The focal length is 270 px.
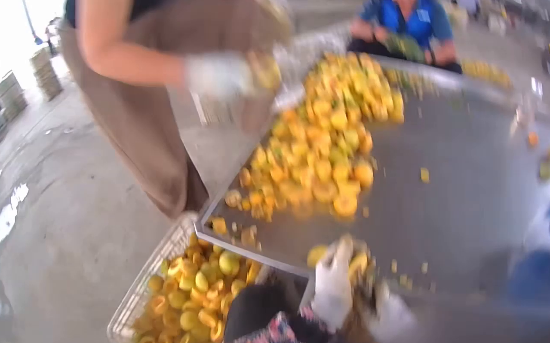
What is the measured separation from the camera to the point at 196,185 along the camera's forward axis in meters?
1.037

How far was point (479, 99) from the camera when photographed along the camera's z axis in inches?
38.53

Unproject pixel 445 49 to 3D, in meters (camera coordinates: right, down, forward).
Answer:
(0.911, -0.680, 1.114)

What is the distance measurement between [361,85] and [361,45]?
1.497 ft

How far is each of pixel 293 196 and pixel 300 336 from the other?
0.394 metres

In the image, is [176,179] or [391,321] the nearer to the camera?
[391,321]

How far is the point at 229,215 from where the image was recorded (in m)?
0.698

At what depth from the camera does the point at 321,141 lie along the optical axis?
77.6 cm

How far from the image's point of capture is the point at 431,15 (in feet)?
3.597

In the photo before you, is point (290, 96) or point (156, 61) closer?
point (156, 61)

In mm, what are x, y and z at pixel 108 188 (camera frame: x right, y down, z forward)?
(-1004, 98, 1362)

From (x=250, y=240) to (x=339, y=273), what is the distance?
0.311m

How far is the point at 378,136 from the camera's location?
32.28 inches

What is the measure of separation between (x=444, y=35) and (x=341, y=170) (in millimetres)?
1154

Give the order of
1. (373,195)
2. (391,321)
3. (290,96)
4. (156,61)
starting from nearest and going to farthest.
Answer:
(391,321), (156,61), (373,195), (290,96)

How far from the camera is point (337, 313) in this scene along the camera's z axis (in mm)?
344

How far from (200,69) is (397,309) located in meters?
0.543

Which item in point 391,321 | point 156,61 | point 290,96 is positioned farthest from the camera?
point 290,96

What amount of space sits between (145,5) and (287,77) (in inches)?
53.42

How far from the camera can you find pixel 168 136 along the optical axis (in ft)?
2.428

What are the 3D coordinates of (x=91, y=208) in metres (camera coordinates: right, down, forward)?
(-1.106, 0.214, 1.294)

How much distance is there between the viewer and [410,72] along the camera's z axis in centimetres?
111.3
